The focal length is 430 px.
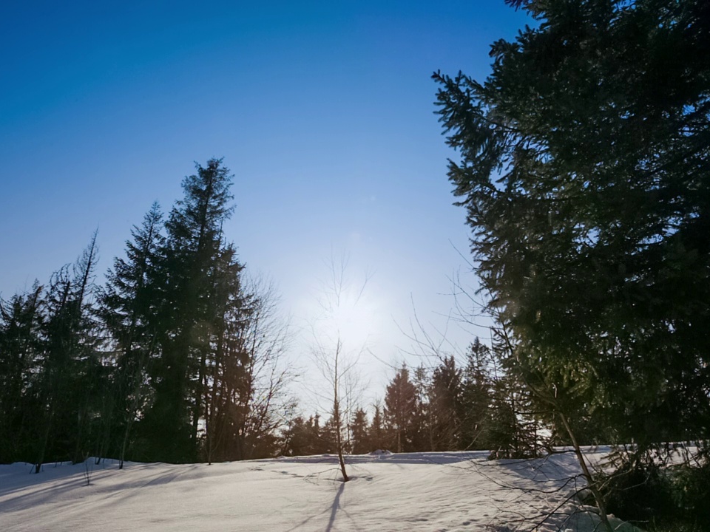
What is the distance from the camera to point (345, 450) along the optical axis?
24457 mm

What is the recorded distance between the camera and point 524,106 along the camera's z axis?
5.42 m

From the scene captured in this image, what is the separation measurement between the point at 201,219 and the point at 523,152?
2211cm

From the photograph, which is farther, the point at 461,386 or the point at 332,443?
the point at 332,443

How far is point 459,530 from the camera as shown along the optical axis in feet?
17.1

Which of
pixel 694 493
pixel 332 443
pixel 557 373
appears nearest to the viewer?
pixel 694 493

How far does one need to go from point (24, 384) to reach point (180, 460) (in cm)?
795

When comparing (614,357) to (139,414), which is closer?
(614,357)

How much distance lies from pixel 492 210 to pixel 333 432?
12.0 m

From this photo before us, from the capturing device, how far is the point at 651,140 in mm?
4894

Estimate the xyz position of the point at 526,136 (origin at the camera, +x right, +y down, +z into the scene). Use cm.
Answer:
(241, -182, 593)

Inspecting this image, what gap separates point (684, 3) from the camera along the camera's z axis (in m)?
5.03

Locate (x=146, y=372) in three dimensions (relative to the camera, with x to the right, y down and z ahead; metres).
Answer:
(-9.77, 5.03, 20.35)

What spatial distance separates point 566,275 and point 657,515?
4.25 meters

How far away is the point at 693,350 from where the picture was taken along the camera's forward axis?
4.09 m

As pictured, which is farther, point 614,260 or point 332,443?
point 332,443

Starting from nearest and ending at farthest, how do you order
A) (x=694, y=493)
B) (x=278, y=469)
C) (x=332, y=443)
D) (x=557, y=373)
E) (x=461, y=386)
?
(x=694, y=493)
(x=557, y=373)
(x=461, y=386)
(x=278, y=469)
(x=332, y=443)

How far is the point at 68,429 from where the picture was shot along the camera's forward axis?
17.1 m

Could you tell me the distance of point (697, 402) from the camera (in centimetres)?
422

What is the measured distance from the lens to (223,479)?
993 centimetres

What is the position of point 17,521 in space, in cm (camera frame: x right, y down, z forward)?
(-491, 373, 635)

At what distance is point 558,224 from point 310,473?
899 centimetres

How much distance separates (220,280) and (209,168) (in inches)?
286
